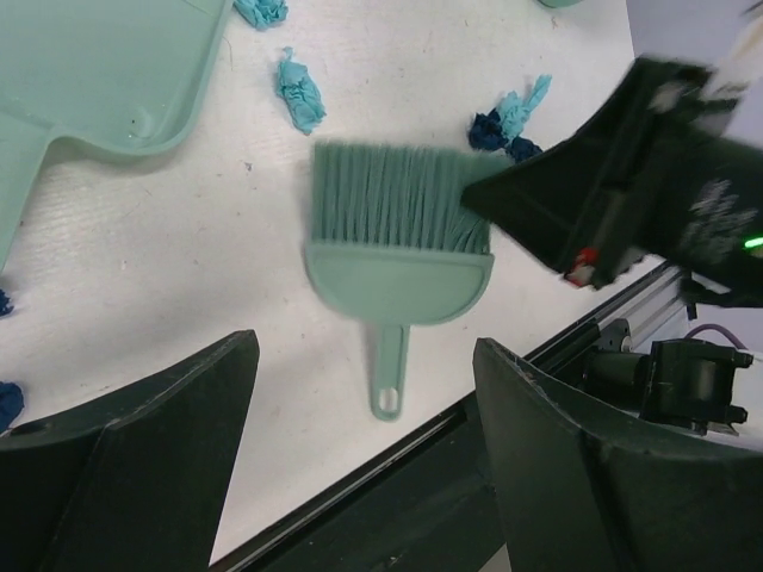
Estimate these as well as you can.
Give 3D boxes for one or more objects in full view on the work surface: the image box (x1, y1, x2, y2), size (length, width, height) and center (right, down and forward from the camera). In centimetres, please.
light blue crumpled paper: [277, 48, 325, 135]; [4.9, 2.3, 1.8]; [-5.3, -12.7, 30.3] cm

